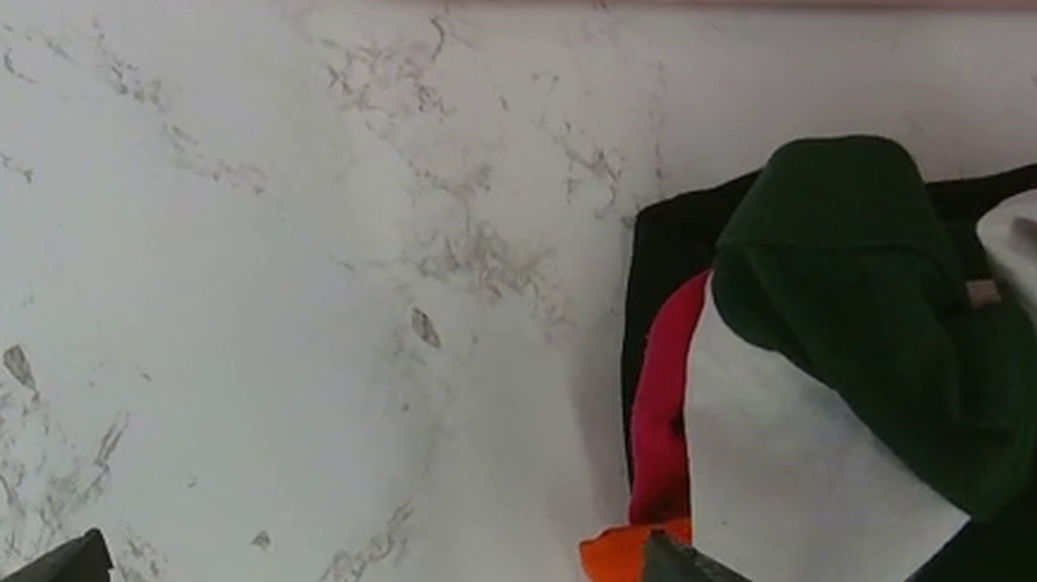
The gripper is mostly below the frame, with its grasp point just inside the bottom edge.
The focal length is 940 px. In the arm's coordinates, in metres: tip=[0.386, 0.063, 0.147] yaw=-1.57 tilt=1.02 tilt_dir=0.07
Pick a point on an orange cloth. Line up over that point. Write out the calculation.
Orange cloth: at (614, 559)
Going straight down, the gripper lands at: (421, 567)
Offset right in the image ≈ 0.051 m
Offset up in the image ≈ 0.002 m
Image right, in the arm's axes = (cos(yaw), sin(yaw)) = (cos(-1.57), sin(-1.57)) = (0.001, -1.000)
Image up, in the arm's axes = (-sin(yaw), cos(yaw)) = (1.000, 0.001)
Move = offset right × image right + offset up × image up = 0.051 × (0.001, -1.000) + 0.002 × (1.000, 0.001) = (0.002, -0.051) m
New position = tip + move = (0.386, 0.063) + (0.002, -0.051) = (0.388, 0.012) m
Length of the move = √(0.002² + (-0.051)²) = 0.051 m
Lined up before moving (within 0.02 m)? 0.051 ≥ 0.02, so no
